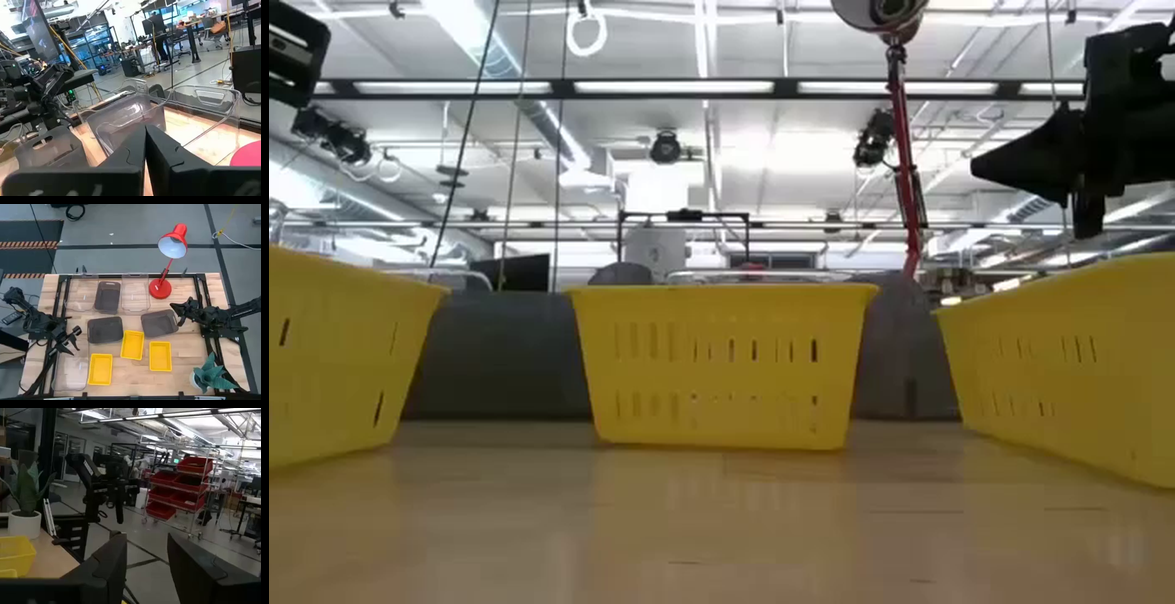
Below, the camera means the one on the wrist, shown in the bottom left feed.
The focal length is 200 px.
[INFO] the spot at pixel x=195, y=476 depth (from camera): 119.1 inches.
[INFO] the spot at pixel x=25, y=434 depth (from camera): 164.0 inches.
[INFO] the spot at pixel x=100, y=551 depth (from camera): 3.1 inches.
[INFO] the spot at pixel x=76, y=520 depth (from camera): 32.6 inches.
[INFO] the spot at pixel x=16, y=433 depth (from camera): 160.5 inches.
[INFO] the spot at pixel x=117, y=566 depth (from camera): 2.8 inches.
